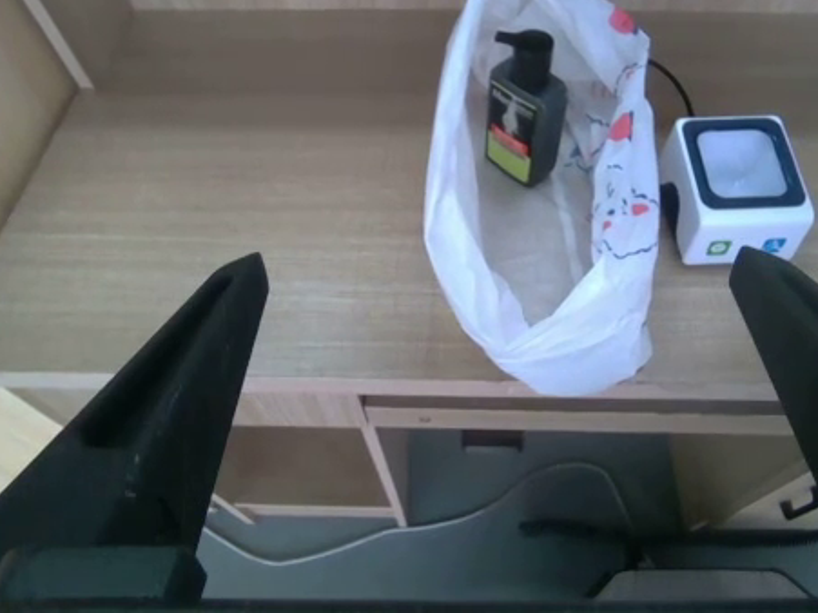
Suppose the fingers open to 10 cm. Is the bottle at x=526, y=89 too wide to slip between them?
No.

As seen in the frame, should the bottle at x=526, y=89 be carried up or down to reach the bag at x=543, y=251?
down

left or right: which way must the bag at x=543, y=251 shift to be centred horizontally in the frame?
left

